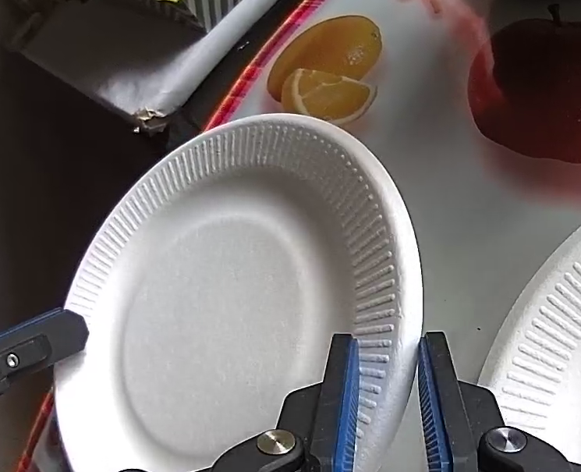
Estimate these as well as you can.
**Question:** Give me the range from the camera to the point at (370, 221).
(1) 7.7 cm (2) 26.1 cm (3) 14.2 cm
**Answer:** 3

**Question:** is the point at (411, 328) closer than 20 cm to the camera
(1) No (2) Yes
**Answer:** 2

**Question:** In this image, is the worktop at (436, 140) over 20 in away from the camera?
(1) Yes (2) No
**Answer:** 2

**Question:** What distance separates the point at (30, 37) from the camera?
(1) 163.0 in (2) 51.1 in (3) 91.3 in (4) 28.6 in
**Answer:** 4

